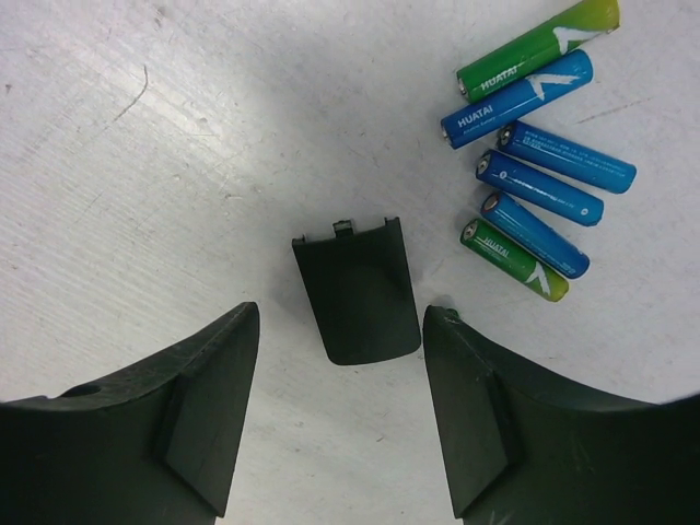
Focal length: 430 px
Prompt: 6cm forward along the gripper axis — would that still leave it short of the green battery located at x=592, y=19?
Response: no

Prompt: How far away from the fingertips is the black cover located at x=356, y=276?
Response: about 15mm

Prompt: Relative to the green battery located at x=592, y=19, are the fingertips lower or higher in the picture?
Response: lower

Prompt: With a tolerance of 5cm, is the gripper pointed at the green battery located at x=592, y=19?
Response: no

